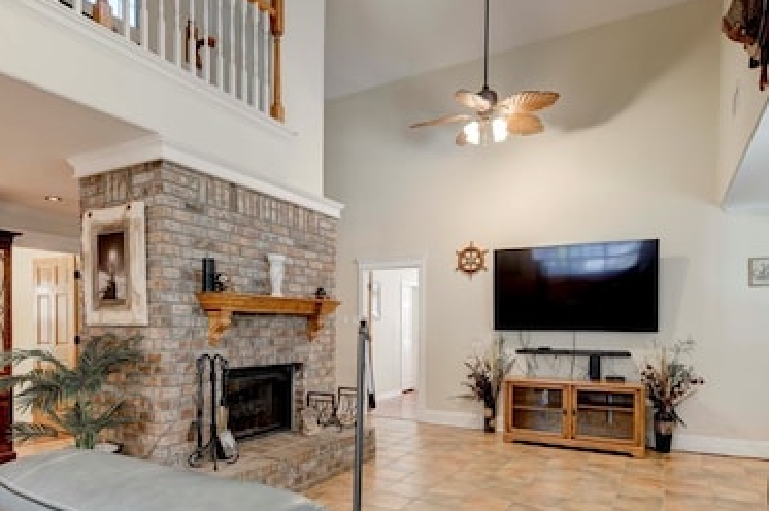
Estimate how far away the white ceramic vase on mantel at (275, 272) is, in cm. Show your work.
Endpoints: (275, 253), (279, 296)
Real size ≈ 34.2 cm
Size in the image = √((279 - 275)² + (296 - 253)²) = 43 px
Focal length ≈ 520 px
Distance from the camera = focal length · real size / size in the image = 520 · 34.2 / 43 = 413.6 cm
